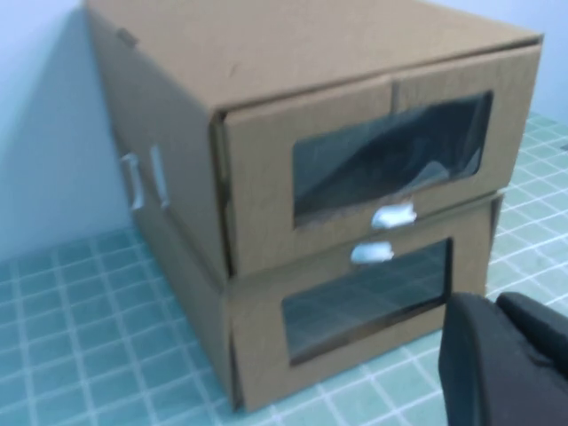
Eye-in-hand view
Which is nearest the camera out of point <241, 166> and point <560, 297>?
point <241, 166>
How far into the scene is point <60, 67>, counting from the camera, in meters? Leave out the unit.
0.643
Quick one: depth of point <422, 90>, in meters? Leave out the unit.
0.402
Which one is more distant from the lens: point <171, 280> or point <272, 83>?
point <171, 280>
Is point <282, 127> out past 0.6 meters from the camera? Answer yes or no.
no
